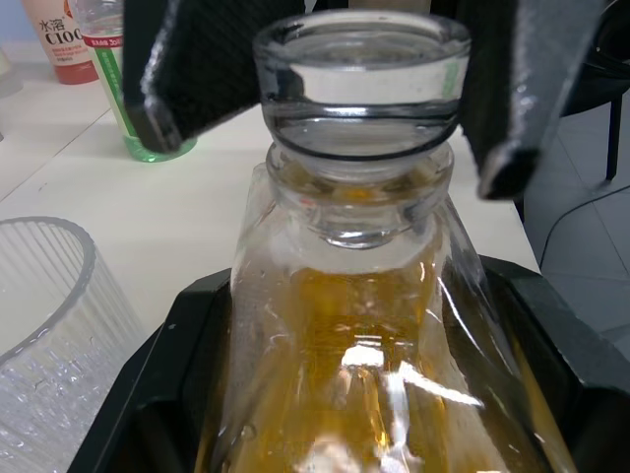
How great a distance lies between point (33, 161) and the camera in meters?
0.356

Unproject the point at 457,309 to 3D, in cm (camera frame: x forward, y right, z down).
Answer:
(7.0, 2.6, 1.4)

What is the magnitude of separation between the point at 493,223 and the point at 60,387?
246 millimetres

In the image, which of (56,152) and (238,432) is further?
(56,152)

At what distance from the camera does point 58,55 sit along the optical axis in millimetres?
463

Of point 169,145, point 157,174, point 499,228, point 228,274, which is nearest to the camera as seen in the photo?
point 169,145

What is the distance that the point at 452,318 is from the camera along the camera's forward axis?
0.069 m

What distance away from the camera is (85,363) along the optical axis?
0.109 m

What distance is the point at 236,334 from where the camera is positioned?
0.072 meters

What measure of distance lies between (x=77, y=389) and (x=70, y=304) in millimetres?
25

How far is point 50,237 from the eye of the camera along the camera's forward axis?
0.133 m

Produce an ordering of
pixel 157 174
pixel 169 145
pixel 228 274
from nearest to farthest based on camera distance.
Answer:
pixel 169 145 → pixel 228 274 → pixel 157 174

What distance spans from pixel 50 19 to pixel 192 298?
524mm

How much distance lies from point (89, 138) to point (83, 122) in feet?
0.138

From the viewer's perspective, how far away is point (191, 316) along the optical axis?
6.9cm

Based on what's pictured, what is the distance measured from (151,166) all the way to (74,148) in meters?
0.097

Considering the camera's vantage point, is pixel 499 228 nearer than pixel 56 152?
Yes

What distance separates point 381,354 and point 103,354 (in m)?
0.090

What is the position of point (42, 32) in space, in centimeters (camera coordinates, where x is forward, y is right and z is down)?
(44.6, -31.6, -23.7)

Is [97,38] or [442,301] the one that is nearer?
[442,301]

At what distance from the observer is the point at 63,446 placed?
113 mm

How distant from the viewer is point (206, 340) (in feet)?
0.218

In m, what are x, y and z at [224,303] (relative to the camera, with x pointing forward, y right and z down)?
(0.076, -0.017, 0.013)
